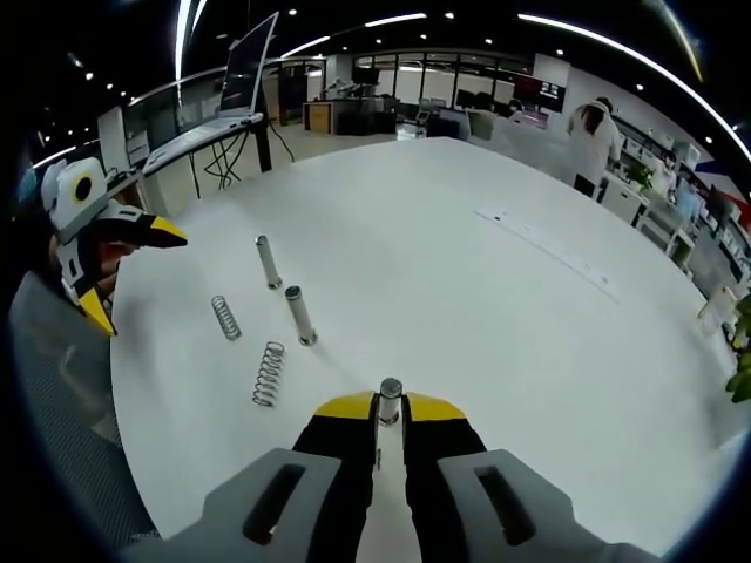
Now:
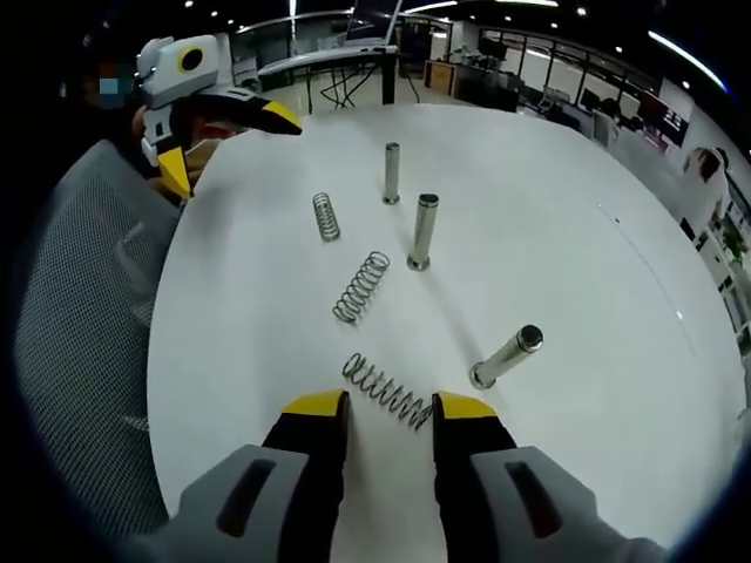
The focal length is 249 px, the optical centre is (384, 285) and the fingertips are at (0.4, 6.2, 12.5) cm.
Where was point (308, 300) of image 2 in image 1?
[231, 396]
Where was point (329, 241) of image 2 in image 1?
[233, 339]
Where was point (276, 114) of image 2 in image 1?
[162, 230]
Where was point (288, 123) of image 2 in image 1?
[174, 237]
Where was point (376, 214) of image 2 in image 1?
[265, 301]
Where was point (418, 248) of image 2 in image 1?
[302, 328]
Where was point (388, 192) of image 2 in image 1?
[271, 279]
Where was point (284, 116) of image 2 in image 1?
[169, 231]
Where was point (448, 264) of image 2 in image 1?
[334, 331]
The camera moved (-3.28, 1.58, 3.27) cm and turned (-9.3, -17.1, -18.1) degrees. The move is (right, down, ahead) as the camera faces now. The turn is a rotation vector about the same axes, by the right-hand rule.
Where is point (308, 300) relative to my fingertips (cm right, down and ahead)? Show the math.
Match in image 1: (231, 396)
Lens distortion: too large to triangulate
Depth by eye ≈ 16.1 cm
Right of the camera ≈ -5.1 cm
Down from the camera ≈ 1.0 cm
From the fingertips = (right, down, depth) − fingertips = (-5.1, 1.0, 16.1) − (0.4, 6.2, 12.5) = (-5.5, -5.2, 3.6) cm
Between the fingers? no
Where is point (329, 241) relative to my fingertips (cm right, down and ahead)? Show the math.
Match in image 1: (233, 339)
Lens distortion: too large to triangulate
Depth by eye ≈ 19.4 cm
Right of the camera ≈ -4.4 cm
Down from the camera ≈ -3.6 cm
From the fingertips = (right, down, depth) − fingertips = (-4.4, -3.6, 19.4) − (0.4, 6.2, 12.5) = (-4.8, -9.8, 6.9) cm
Between the fingers? no
